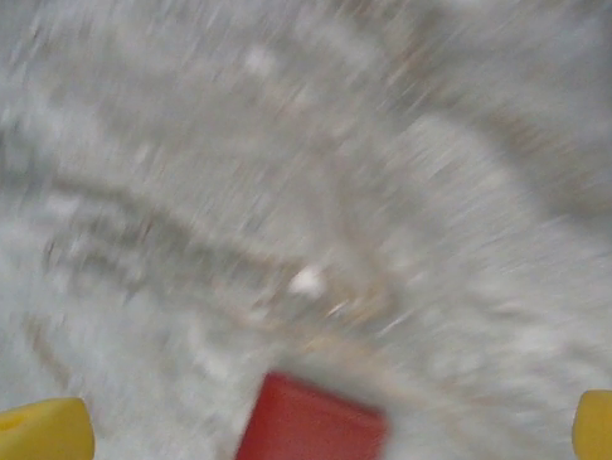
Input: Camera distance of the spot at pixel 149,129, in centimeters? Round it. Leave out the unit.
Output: 39
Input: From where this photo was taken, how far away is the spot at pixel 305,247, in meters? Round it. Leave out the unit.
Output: 0.31
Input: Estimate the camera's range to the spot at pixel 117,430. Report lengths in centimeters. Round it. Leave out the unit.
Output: 32
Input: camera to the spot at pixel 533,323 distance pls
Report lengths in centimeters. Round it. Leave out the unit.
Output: 25
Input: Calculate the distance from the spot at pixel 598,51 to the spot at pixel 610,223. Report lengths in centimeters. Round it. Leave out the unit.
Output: 11
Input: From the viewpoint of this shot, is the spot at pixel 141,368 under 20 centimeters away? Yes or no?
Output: no
